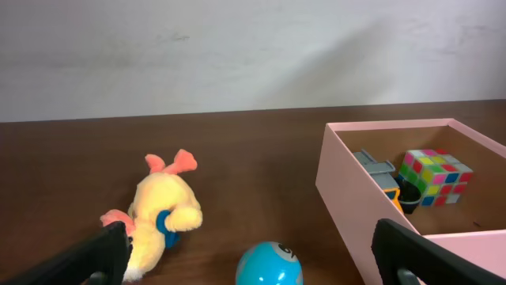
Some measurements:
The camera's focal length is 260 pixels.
In the picture, does the box at (462, 225) sit to the left or to the right of the jaws of the gripper?
Answer:
right
Tell me the move, in the camera's own directions (left/right, up/down, forward/back), that brings the box at (462, 225) to where the colour cube at (432, 169) is. Use metres.
Answer:
left by 0.035 metres; up by 0.070 metres; forward by 0.005 metres
